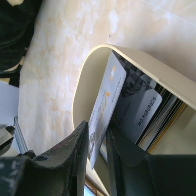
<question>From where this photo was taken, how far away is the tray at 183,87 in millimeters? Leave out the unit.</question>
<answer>96</answer>
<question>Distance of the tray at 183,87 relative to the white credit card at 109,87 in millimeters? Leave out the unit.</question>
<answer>49</answer>
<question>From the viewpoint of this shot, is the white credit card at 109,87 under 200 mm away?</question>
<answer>Yes</answer>
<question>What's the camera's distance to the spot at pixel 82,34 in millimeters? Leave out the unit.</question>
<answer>249</answer>
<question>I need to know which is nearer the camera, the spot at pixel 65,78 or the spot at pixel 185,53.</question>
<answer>spot at pixel 185,53</answer>
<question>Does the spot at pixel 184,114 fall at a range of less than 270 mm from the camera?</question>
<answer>Yes</answer>
